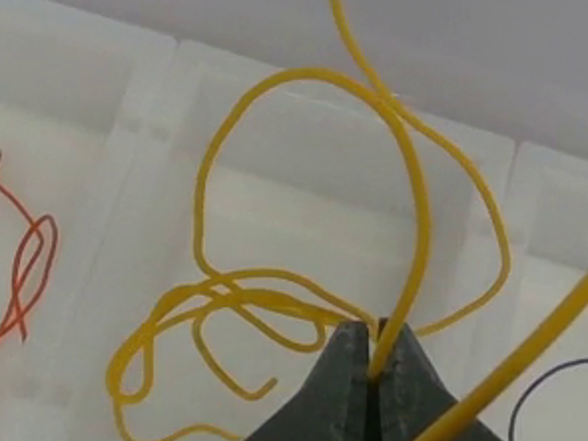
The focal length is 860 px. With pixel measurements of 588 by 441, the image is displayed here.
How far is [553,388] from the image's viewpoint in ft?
1.107

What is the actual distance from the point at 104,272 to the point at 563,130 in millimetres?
175

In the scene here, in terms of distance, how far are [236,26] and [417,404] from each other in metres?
0.246

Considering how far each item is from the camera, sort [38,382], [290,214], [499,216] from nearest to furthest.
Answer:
[38,382], [499,216], [290,214]

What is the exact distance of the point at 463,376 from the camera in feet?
0.874

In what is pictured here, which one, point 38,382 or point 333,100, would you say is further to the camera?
point 333,100

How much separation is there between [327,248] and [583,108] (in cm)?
11.4

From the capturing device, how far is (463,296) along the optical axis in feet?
0.903

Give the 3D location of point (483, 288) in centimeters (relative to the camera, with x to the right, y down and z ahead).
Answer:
(6.2, 2.2, 27.6)

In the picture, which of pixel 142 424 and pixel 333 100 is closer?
pixel 333 100

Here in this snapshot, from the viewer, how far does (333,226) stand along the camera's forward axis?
35.2 centimetres

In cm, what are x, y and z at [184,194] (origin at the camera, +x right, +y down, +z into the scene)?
(-3.9, -1.0, 31.6)

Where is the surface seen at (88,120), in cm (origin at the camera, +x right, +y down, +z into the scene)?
(-8.0, -3.9, 34.5)

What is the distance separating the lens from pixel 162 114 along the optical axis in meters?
0.288

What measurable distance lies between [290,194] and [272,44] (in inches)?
2.46

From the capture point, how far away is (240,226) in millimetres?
350

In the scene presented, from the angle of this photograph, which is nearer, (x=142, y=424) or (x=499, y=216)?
(x=499, y=216)

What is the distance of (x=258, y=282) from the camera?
13.54 inches

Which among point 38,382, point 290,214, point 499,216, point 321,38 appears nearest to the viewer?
point 38,382

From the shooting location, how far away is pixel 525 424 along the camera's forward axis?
0.332 metres

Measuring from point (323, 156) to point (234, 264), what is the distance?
2.30 inches

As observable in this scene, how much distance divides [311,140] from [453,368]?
3.94 inches

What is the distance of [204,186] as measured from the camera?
338 millimetres
